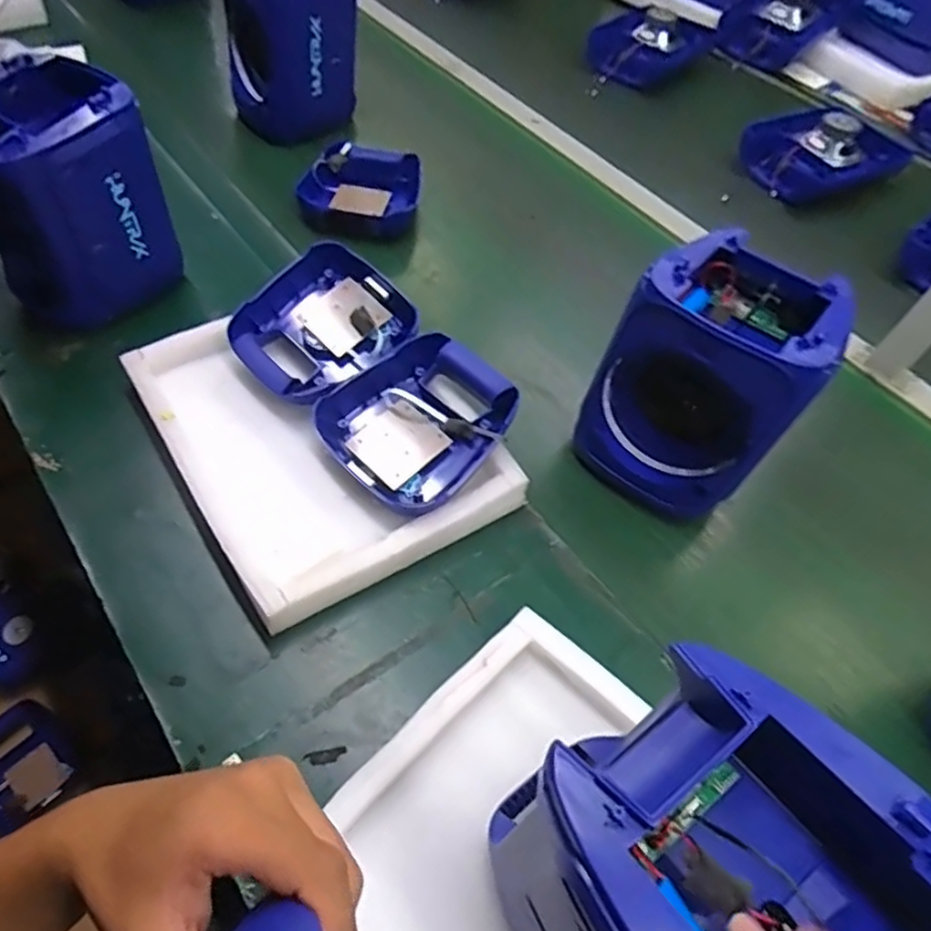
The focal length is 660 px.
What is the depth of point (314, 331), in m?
0.694
